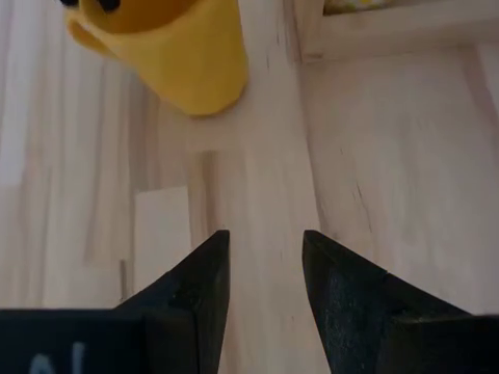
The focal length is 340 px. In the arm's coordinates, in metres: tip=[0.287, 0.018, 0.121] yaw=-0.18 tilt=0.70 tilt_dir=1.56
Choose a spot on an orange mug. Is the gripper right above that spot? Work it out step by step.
Orange mug: at (179, 52)
Going straight down, the gripper lands at: (284, 280)
Error right in the image: about -0.050 m
Error up in the image: about 0.116 m
Image right, in the arm's axes = (cos(yaw), sin(yaw)) = (cos(-0.18), sin(-0.18)) = (0.984, -0.179)
Image up, in the arm's axes = (-sin(yaw), cos(yaw)) = (0.179, 0.984)
Move = error right * image right + error up * image up = -0.050 * (0.984, -0.179) + 0.116 * (0.179, 0.984) = (-0.028, 0.123) m
Target = tip + move = (0.287, 0.018) + (-0.028, 0.123) = (0.259, 0.141) m
Distance to move = sqrt((-0.028)^2 + 0.123^2) = 0.126 m
Lined up (within 0.02 m)? 0.126 >= 0.02, so no
